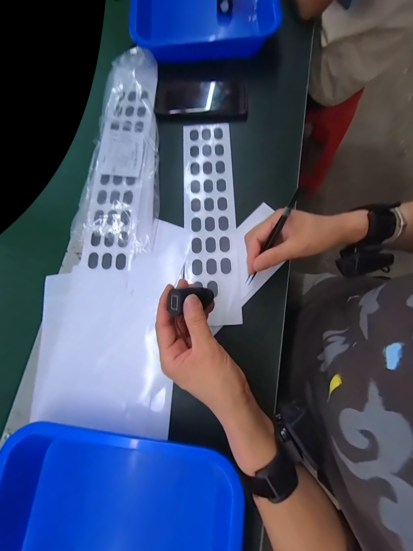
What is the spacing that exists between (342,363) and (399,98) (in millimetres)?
1573

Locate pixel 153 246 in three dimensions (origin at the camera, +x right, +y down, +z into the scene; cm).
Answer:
(-8.1, -4.5, 33.5)

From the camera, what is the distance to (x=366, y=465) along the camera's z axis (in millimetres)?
185

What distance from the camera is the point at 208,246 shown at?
33.4 centimetres

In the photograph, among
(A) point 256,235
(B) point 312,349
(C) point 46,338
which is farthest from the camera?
(B) point 312,349

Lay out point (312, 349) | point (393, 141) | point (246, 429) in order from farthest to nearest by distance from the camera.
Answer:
1. point (393, 141)
2. point (312, 349)
3. point (246, 429)

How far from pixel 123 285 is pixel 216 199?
0.199m

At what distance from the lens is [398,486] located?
0.533 feet

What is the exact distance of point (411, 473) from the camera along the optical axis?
0.158m

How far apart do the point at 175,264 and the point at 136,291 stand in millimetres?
70

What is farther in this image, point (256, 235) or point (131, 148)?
point (131, 148)

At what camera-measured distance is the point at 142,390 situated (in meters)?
0.292

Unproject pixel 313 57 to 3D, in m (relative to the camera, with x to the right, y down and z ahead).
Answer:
(0.291, -0.591, 0.594)

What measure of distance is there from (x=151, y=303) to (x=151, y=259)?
65 mm

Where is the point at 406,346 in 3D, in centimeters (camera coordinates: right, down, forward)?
(18.1, 6.4, 19.8)

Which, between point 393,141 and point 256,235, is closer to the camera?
point 256,235

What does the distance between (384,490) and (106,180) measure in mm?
474

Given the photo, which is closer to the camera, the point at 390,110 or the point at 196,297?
the point at 196,297

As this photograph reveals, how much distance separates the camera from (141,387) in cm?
29.3

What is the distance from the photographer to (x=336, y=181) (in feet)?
3.887

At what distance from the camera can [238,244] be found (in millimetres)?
332

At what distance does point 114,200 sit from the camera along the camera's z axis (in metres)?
0.343

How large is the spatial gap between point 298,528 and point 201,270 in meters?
0.292
